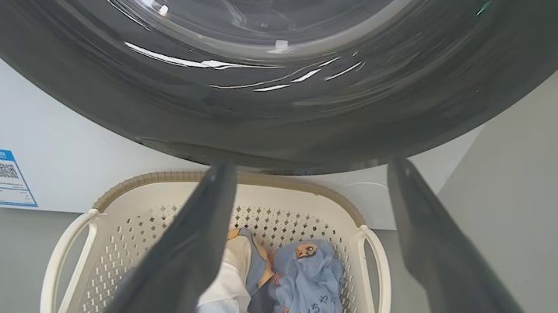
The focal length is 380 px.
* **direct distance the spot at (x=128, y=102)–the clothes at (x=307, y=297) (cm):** 24.4
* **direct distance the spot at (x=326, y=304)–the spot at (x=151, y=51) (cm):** 28.3
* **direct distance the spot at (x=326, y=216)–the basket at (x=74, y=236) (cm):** 25.8
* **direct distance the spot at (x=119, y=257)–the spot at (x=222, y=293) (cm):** 13.0
